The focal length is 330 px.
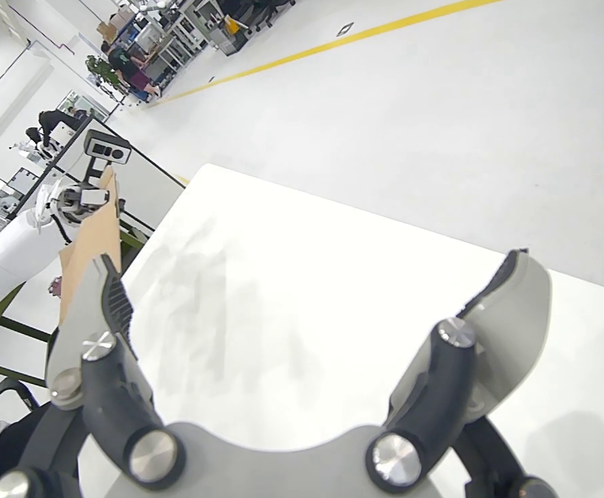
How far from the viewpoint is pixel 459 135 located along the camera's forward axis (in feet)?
3.81

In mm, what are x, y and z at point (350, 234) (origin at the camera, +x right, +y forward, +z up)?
(57, 383, 19)

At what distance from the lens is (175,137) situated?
3221 mm

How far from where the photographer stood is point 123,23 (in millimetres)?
3835

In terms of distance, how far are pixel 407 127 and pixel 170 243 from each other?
1113 millimetres

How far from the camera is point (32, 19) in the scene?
14.028 feet

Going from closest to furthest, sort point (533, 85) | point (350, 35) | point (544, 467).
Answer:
point (544, 467) → point (533, 85) → point (350, 35)

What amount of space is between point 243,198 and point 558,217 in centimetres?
81.9

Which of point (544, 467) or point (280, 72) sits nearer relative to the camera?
point (544, 467)

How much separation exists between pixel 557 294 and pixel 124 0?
5838 millimetres

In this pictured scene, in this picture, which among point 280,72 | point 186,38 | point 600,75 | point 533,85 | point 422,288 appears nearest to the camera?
point 422,288

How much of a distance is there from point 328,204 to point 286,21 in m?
3.54

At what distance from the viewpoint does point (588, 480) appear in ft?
0.57

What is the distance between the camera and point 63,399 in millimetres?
72

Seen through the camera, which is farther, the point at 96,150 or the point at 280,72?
the point at 280,72

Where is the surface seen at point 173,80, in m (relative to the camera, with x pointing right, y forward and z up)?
(-1.794, 4.234, 2.363)

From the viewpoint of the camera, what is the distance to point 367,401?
279mm

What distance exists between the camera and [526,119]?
1018 mm

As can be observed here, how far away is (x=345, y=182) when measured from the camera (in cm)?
142.2

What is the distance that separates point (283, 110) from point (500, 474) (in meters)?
2.30

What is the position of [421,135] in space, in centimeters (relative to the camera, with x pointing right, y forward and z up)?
(48.3, 128.2, 46.8)

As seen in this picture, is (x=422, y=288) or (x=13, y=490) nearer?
(x=13, y=490)

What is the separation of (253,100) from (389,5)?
119.8cm
